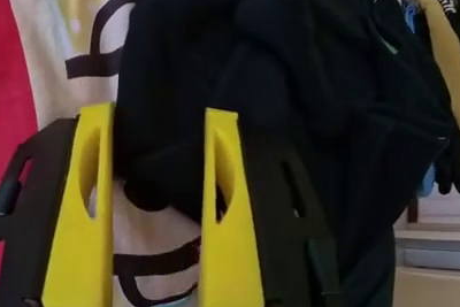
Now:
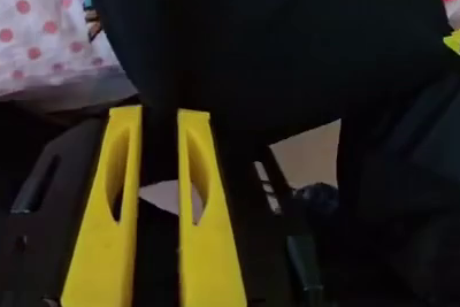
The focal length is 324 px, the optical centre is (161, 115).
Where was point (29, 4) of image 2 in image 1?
out of view
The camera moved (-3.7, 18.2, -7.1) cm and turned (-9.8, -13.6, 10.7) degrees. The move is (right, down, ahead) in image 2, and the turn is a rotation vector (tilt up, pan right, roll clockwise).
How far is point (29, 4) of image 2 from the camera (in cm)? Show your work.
In image 1: out of view, so can't triangulate
Depth ≈ 20.3 cm
